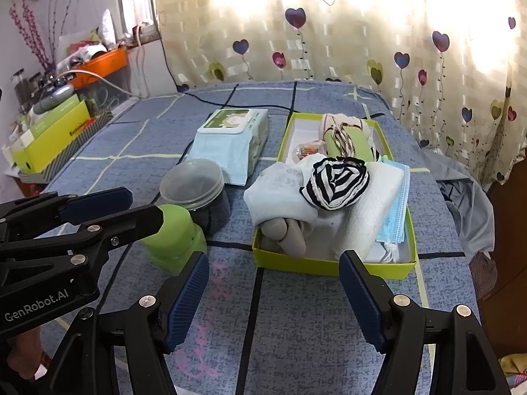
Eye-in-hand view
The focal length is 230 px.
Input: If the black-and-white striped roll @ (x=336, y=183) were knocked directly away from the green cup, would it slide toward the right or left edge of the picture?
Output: right
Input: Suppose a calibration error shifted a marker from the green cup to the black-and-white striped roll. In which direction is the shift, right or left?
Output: right
